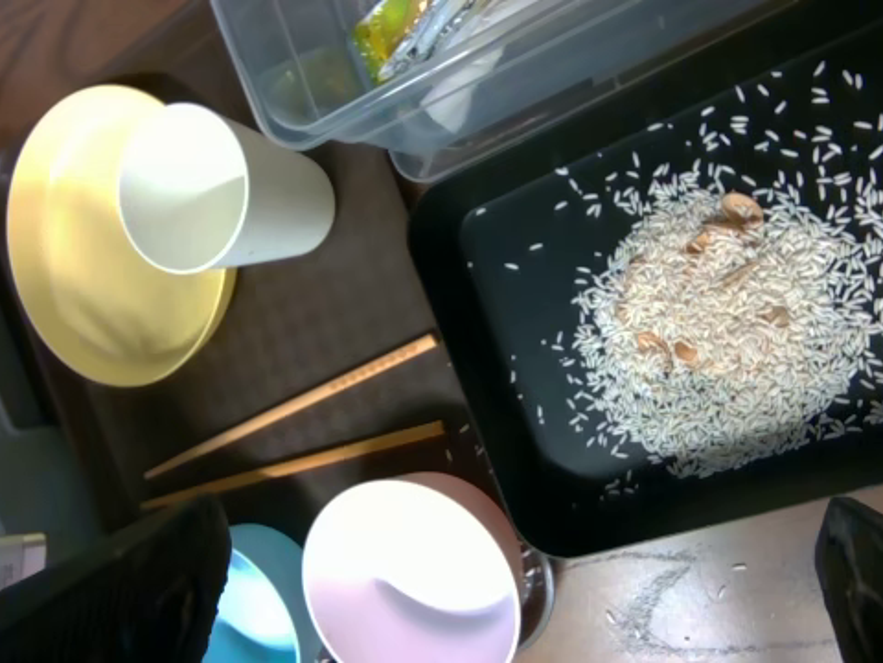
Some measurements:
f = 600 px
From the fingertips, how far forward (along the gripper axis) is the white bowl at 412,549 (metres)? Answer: 0.184 metres
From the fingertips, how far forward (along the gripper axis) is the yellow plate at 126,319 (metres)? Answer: 0.285 metres
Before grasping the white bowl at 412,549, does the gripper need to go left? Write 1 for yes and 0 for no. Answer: 1
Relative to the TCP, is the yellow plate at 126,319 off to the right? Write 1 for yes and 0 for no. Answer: 0
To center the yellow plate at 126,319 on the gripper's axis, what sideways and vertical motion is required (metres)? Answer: 0.259 metres left / 0.086 metres down
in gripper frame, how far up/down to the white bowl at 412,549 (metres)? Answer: 0.184 metres down
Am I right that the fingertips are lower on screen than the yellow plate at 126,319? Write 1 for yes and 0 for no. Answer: 1
